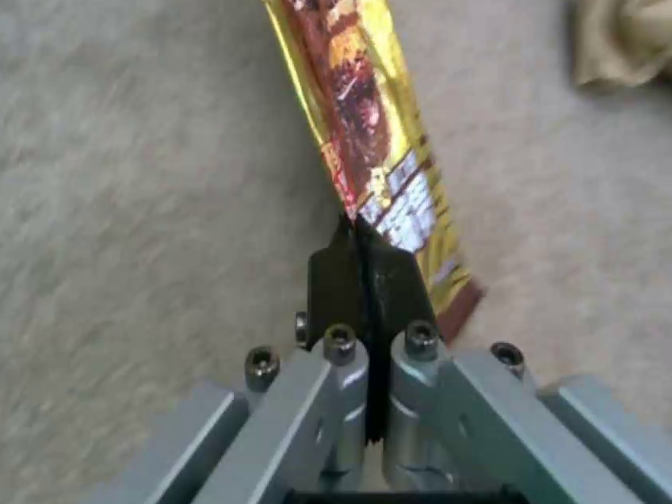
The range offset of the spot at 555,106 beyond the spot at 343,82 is 7.3 cm.
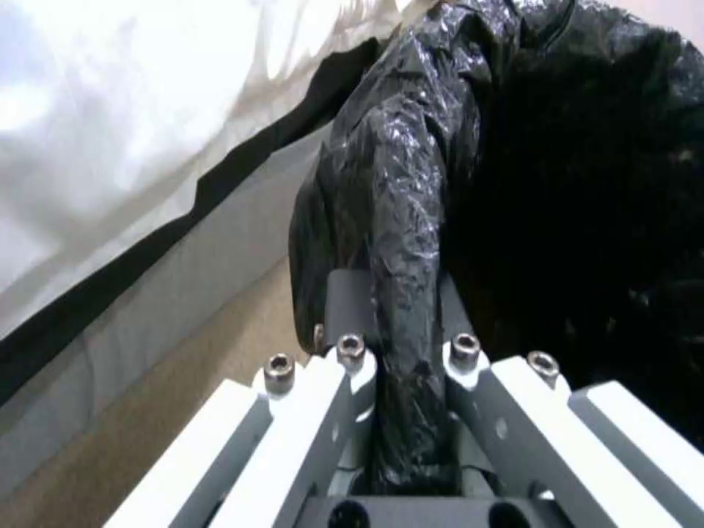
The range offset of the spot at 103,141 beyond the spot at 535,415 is 14.4 cm.
